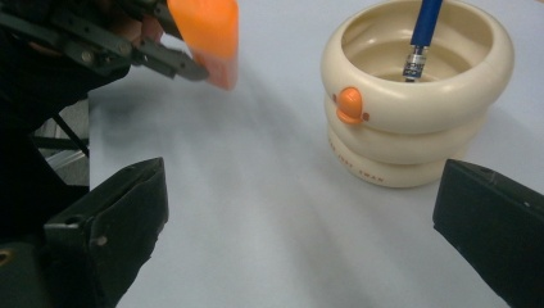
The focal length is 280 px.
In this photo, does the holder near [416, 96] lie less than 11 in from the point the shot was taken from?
yes

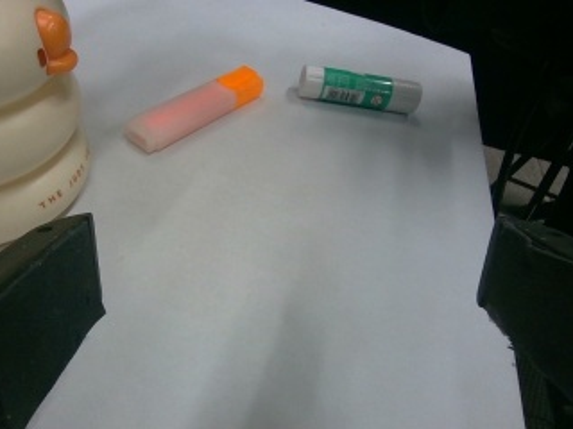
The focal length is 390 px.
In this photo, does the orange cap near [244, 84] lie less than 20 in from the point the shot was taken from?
yes

